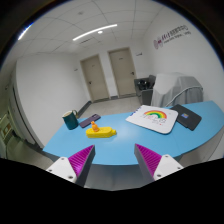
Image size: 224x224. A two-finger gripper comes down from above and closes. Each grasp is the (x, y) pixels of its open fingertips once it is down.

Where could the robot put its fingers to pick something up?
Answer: [[89, 127], [101, 126]]

